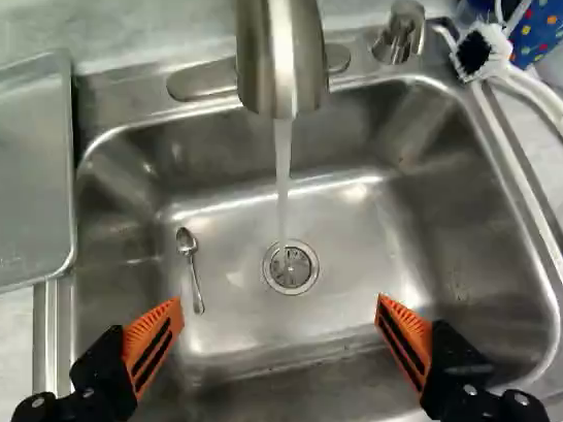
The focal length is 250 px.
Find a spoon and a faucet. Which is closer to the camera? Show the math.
Spoon: pixel (186, 241), depth ≈ 49.0 cm
Faucet: pixel (282, 56), depth ≈ 12.0 cm
Depths: 12.0 < 49.0
Closer: faucet
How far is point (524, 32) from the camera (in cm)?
29.9
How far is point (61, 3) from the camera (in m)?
0.284
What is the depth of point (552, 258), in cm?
28.3
